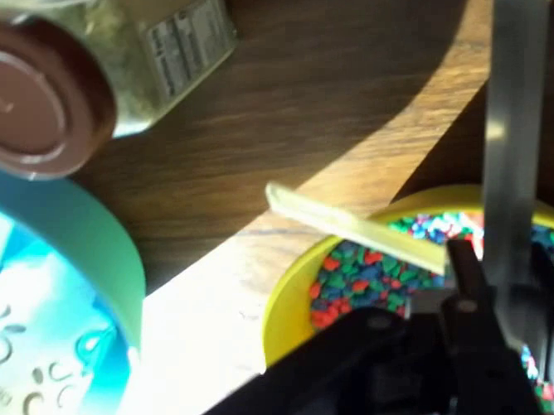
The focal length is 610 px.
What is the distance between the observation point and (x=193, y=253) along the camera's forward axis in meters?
0.33

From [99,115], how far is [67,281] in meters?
0.15

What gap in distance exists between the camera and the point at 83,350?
11.53 inches

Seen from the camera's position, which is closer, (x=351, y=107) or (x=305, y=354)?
(x=305, y=354)

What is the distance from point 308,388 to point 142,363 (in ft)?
1.04

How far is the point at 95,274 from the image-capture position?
0.899 feet

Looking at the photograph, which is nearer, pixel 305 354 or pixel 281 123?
pixel 305 354

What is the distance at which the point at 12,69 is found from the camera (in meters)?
0.16

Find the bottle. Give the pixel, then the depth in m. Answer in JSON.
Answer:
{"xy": [154, 32], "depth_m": 0.195}

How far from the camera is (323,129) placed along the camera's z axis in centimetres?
26.8

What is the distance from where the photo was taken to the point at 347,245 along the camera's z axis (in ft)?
0.83

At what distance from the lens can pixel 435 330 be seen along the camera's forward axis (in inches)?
4.80

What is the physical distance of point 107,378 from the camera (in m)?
0.31

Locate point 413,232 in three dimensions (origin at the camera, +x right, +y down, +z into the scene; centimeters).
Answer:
(5.3, 1.0, 23.3)

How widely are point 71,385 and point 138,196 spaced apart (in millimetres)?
93

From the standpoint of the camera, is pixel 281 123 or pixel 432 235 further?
pixel 281 123

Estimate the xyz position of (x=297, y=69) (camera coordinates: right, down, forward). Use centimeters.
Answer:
(0.9, -5.7, 25.6)

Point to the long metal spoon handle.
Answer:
[516,82]

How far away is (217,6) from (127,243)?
14.0cm
